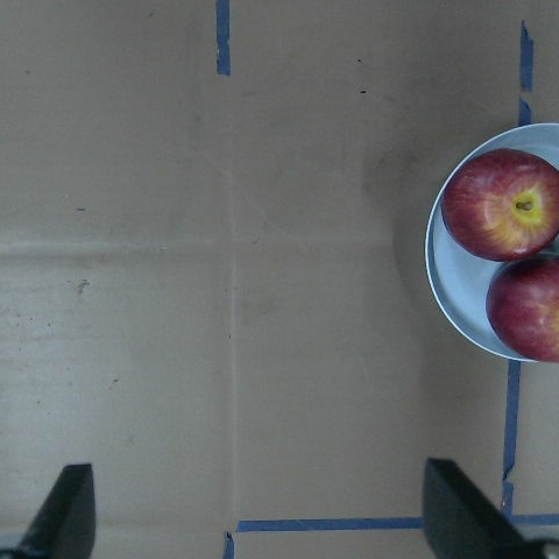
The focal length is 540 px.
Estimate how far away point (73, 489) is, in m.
0.130
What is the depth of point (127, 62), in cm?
41.6
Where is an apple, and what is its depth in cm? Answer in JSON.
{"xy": [504, 204], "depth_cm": 35.8}
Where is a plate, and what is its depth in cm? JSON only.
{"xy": [460, 276], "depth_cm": 42.4}
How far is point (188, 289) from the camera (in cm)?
43.7
